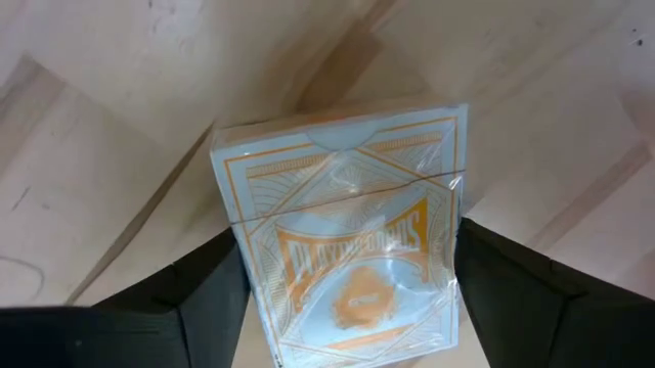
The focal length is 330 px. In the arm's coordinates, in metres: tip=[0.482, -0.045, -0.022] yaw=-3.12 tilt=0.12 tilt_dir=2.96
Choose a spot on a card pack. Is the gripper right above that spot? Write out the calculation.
Card pack: at (343, 230)
Where the gripper would land: (356, 237)
Error right in the image: about -0.009 m
Error up in the image: about 0.018 m
Image right, in the arm's axes = (cos(yaw), sin(yaw)) = (cos(-3.12), sin(-3.12)) = (-1.000, -0.022)
Image up, in the arm's axes = (-sin(yaw), cos(yaw)) = (0.022, -1.000)
Move = error right * image right + error up * image up = -0.009 * (-1.000, -0.022) + 0.018 * (0.022, -1.000) = (0.009, -0.018) m
Target = tip + move = (0.482, -0.045) + (0.009, -0.018) = (0.491, -0.063) m
Length of the move = sqrt(0.009^2 + (-0.018)^2) = 0.02012 m
Lined up (within 0.02 m)? 0.02012 >= 0.02, so no
